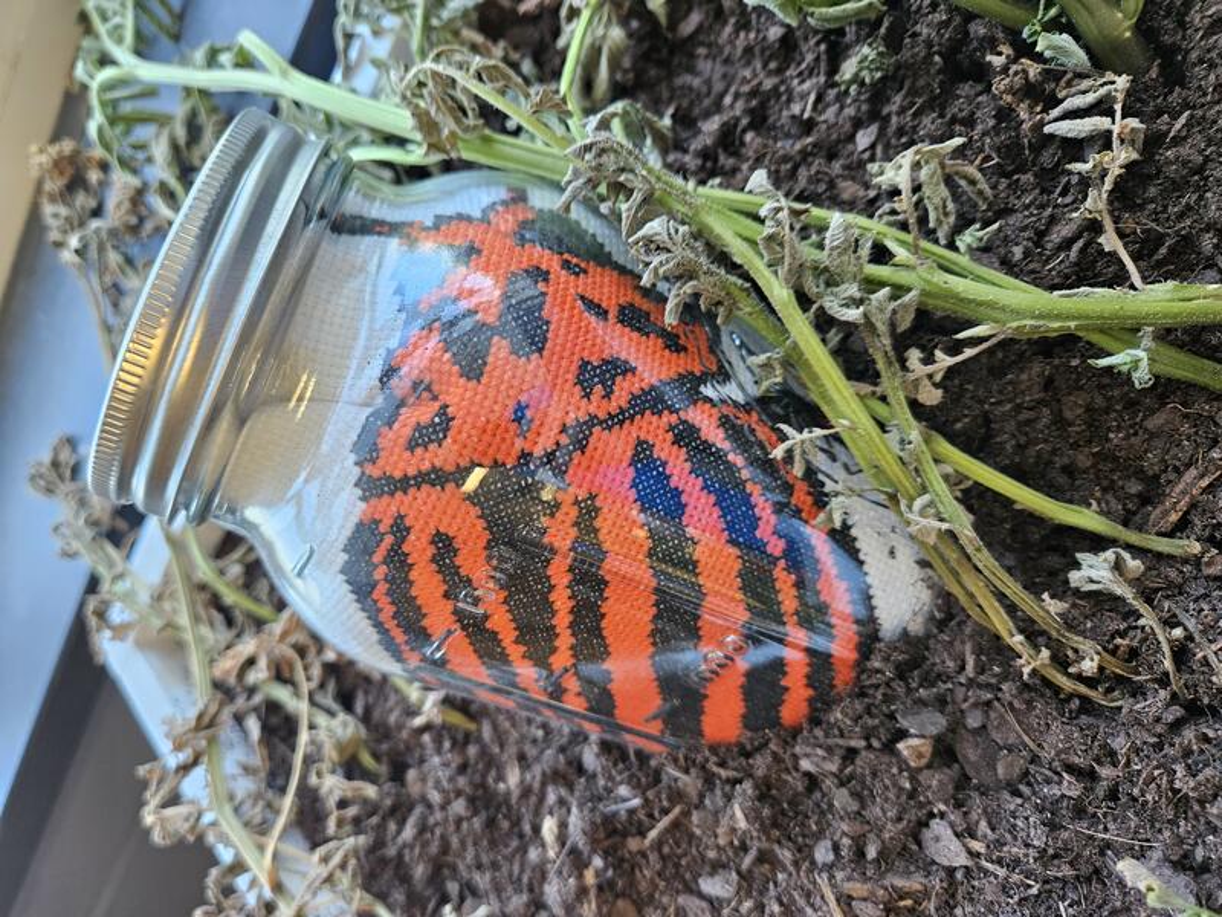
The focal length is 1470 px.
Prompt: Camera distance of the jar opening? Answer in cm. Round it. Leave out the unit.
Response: 25

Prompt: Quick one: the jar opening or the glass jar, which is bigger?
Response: glass jar

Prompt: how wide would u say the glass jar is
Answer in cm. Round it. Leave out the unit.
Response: 9

